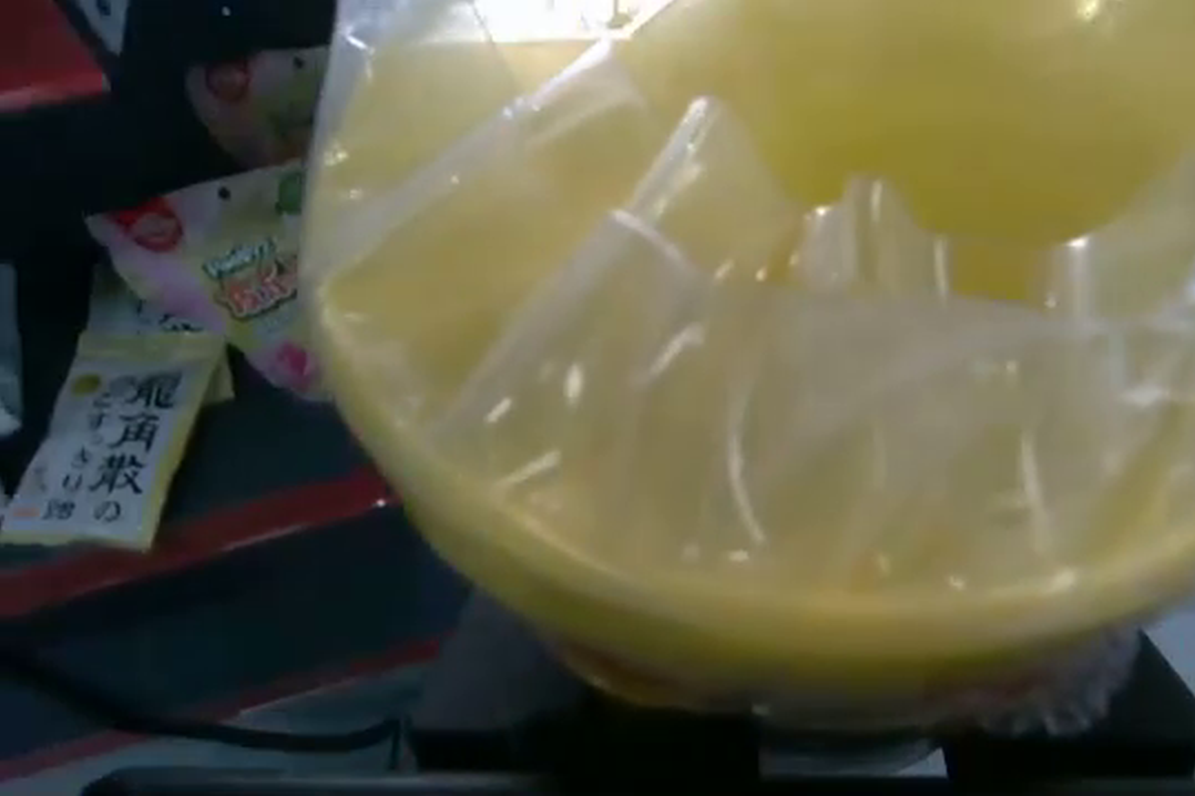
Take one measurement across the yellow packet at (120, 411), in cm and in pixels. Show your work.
Real size ≈ 18.6 cm
Edges: (73, 542), (147, 338)
Apparent size = √((147 - 73)² + (542 - 338)²) = 217 px
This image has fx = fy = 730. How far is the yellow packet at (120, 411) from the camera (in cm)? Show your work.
Distance from the camera = focal length × real size / apparent size = 730 × 18.6 / 217 = 62.6 cm
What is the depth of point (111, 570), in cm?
58.7
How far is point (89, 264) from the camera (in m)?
0.678
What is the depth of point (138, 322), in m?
0.662
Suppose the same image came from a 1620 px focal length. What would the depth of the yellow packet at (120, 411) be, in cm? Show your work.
Distance from the camera = focal length × real size / apparent size = 1620 × 18.6 / 217 = 138.9 cm
